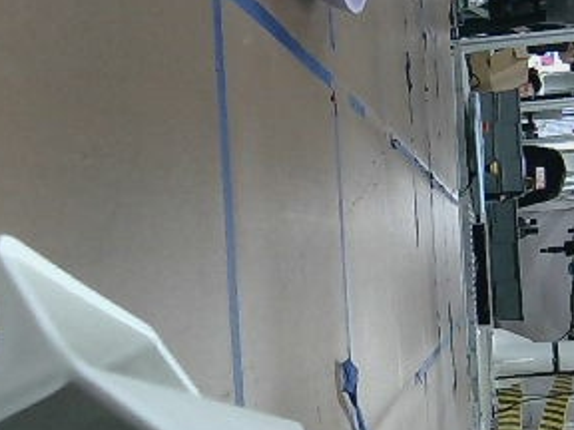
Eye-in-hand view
In this picture, how far from the camera is pixel (x=172, y=217) in cm? Number only.
Answer: 29.2
How far does pixel (x=180, y=2) lie from the point of view of this shot in cm? Number only.
Answer: 31.5
Find the distance between pixel (x=397, y=419) and the camera. Answer in cm. Number only.
Answer: 79.2
Of pixel (x=156, y=343) and pixel (x=244, y=219), which has the smaller depth?
Answer: pixel (x=156, y=343)
Give me the depth of pixel (x=196, y=24). Answer in cm. Number only.
Answer: 33.0
does the camera sit more than 16cm from pixel (x=218, y=337)
Answer: yes
Distance, pixel (x=244, y=219) to pixel (x=196, y=24) in cm? Number only.
Answer: 8.1
